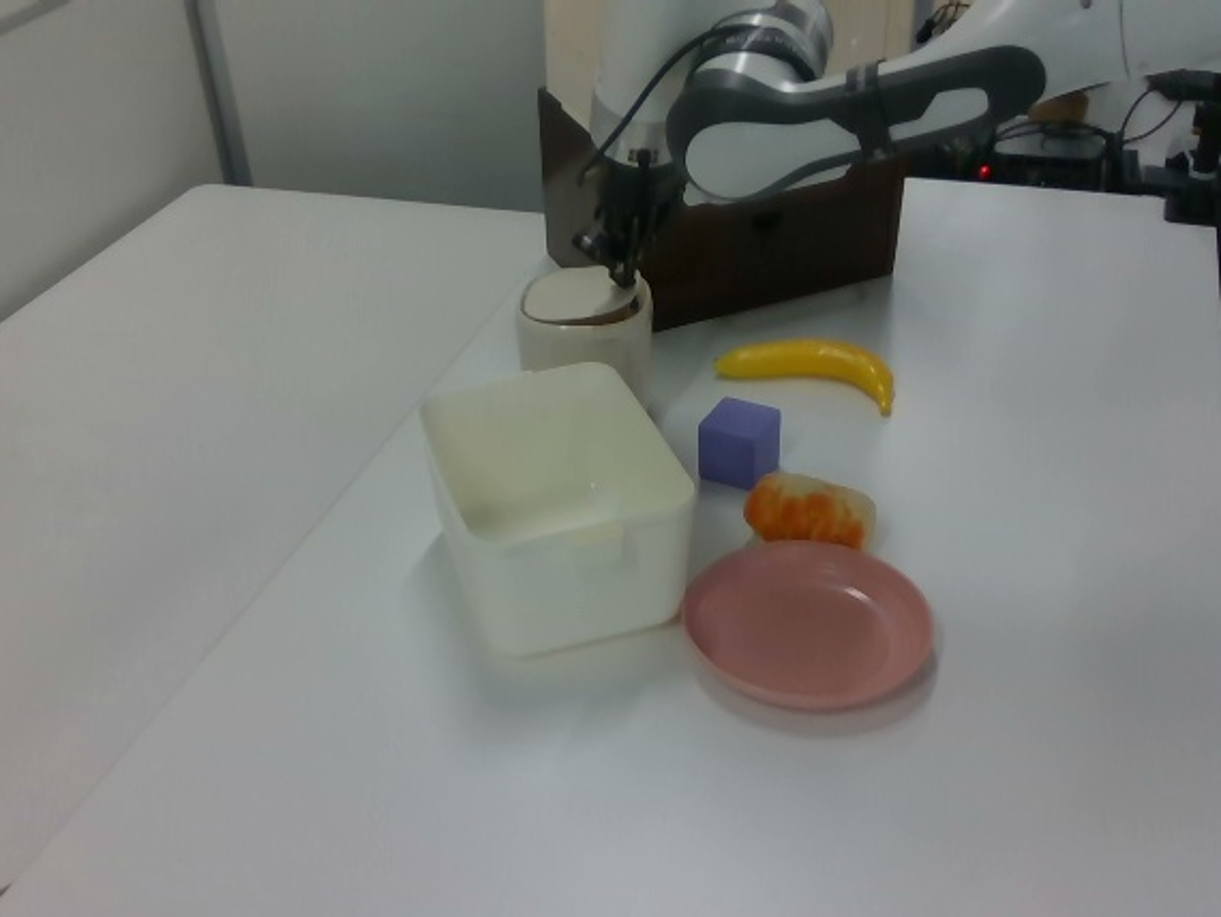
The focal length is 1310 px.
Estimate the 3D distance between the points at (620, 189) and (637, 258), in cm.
12.2
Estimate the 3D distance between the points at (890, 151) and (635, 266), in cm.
35.9
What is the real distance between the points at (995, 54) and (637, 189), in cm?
33.6
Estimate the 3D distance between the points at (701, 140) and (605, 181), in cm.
20.0
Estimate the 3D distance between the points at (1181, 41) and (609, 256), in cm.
49.7
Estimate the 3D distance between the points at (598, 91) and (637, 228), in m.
0.152
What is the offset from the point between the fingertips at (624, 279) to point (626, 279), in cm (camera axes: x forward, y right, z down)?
-1.7, 0.1, 0.3
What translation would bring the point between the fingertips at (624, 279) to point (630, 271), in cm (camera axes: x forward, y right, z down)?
-2.6, 0.4, -0.4
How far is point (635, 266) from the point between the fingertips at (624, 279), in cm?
2.7
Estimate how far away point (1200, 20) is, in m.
0.821
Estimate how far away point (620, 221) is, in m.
1.161
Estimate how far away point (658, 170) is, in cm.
110.4
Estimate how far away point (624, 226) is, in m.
1.171
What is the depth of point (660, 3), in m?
0.953
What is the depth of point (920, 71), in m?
0.876
